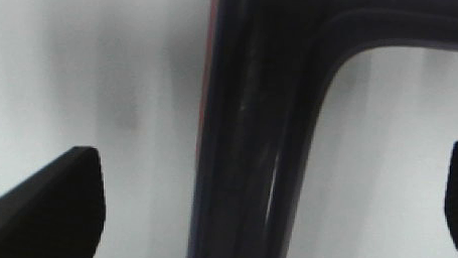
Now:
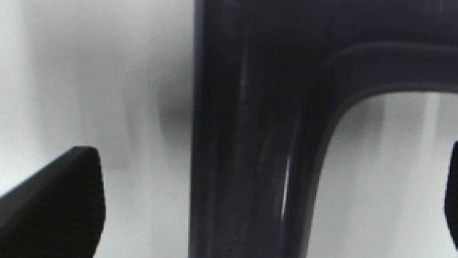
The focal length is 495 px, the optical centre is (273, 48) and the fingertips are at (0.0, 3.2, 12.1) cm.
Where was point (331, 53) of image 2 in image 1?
[326, 19]
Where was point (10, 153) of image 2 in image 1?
[26, 137]
